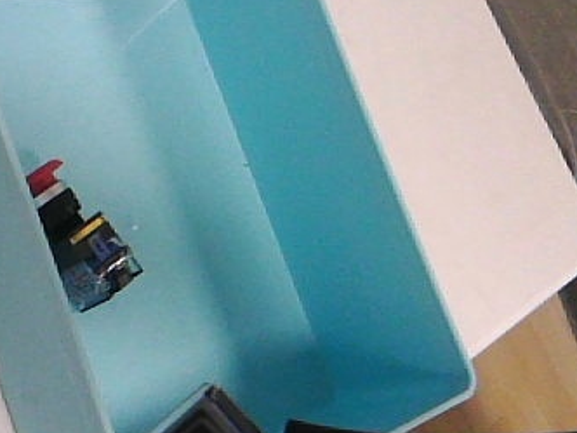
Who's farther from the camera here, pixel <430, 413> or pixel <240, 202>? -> Pixel <240, 202>.
